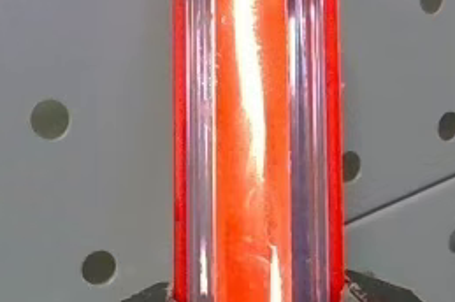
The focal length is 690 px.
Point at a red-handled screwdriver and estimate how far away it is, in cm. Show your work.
Position in the image: (250, 216)
Opposite edges: (172, 249), (344, 246)
Span in the image = √((344 - 172)² + (249 - 246)²) = 172 px
Physical span ≈ 2.4 cm
Distance from the camera = focal length · physical span / span in the image = 690 · 2.4 / 172 = 9.6 cm
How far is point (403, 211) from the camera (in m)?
0.14
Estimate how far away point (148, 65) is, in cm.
10.7
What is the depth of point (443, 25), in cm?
12.9
